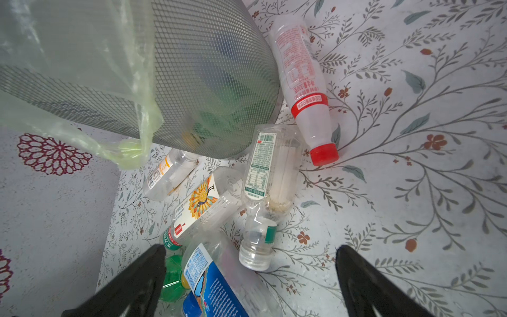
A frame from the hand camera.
Input: If the image is read out row by row starting from the top, is the green bottle located at <175, 286> reached before the sunflower-labelled bottle located at <210, 205>?
Output: no
Input: After a horizontal flip of this photo, the gripper would be on which side of the sunflower-labelled bottle located at <210, 205>: right or left?
Output: left
